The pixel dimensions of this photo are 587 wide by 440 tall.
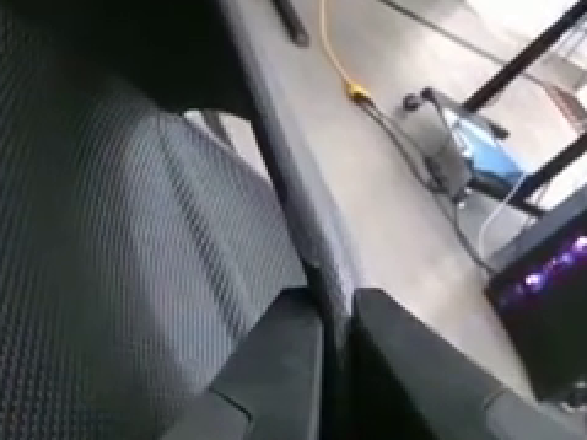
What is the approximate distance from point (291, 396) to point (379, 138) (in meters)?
2.841

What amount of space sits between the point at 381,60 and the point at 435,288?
3.892ft

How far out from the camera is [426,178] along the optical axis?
296.0cm

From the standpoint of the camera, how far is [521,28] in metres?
5.076

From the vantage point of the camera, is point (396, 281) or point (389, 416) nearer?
point (389, 416)

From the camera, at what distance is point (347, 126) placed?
2.768 meters

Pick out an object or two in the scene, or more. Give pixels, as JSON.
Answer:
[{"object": "slide", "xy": [286, 249]}]

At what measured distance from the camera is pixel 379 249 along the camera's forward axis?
7.934 feet

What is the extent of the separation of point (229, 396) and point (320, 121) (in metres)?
2.614

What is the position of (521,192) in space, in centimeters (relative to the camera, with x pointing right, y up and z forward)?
(91.8, 11.2, 326.7)

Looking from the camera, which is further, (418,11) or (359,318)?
(418,11)

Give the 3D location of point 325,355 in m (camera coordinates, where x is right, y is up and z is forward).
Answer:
(0.004, -0.015, 0.092)

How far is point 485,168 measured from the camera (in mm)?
3125

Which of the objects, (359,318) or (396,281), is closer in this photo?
(359,318)

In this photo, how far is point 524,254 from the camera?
9.367ft

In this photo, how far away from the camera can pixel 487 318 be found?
2617 mm

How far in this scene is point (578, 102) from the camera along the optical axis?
4.136m

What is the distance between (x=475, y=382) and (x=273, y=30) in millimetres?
2843
